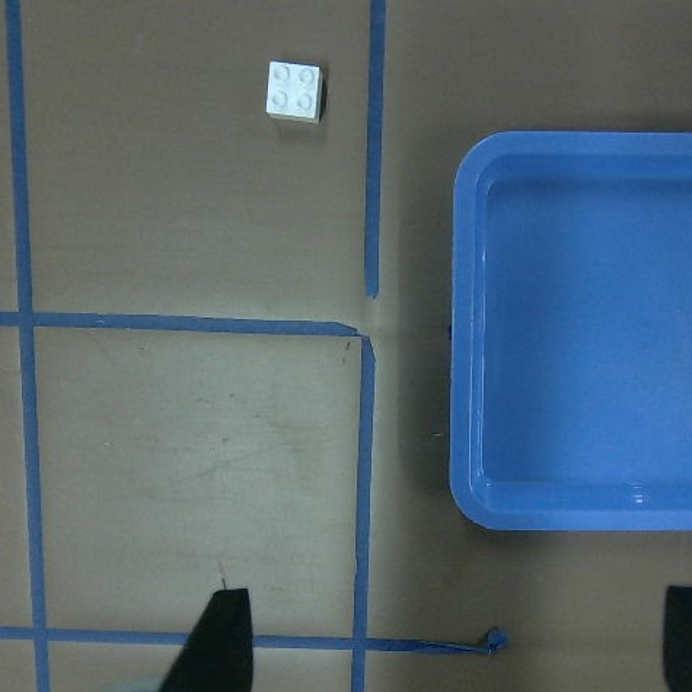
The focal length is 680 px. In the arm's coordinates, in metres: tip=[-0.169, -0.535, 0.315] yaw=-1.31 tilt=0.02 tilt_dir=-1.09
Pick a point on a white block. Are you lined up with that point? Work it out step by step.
White block: pixel (293, 95)
Going straight down, the gripper lands at: (420, 384)
Error right in the image ≈ -0.080 m
Error up in the image ≈ 0.194 m
Image right, in the arm's axes = (cos(yaw), sin(yaw)) = (cos(-1.31), sin(-1.31)) = (0.258, -0.966)
Image up, in the arm's axes = (-sin(yaw), cos(yaw)) = (0.966, 0.258)
Move = error right × image right + error up × image up = -0.080 × (0.258, -0.966) + 0.194 × (0.966, 0.258) = (0.167, 0.127) m
New position = tip + move = (-0.169, -0.535) + (0.167, 0.127) = (-0.002, -0.408) m
Length of the move = √(0.167² + 0.127²) = 0.210 m
Lined up (within 0.02 m)? 0.210 ≥ 0.02, so no
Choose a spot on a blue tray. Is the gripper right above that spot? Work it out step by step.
Blue tray: pixel (662, 343)
Going straight down, the gripper lands at: (420, 384)
Error right in the image ≈ 0.171 m
Error up in the image ≈ 0.027 m
Image right, in the arm's axes = (cos(yaw), sin(yaw)) = (cos(-1.31), sin(-1.31)) = (0.258, -0.966)
Image up, in the arm's axes = (-sin(yaw), cos(yaw)) = (0.966, 0.258)
Move = error right × image right + error up × image up = 0.171 × (0.258, -0.966) + 0.027 × (0.966, 0.258) = (0.070, -0.158) m
New position = tip + move = (-0.169, -0.535) + (0.070, -0.158) = (-0.099, -0.693) m
Length of the move = √(0.070² + (-0.158)²) = 0.173 m
Lined up (within 0.02 m)? 0.173 ≥ 0.02, so no
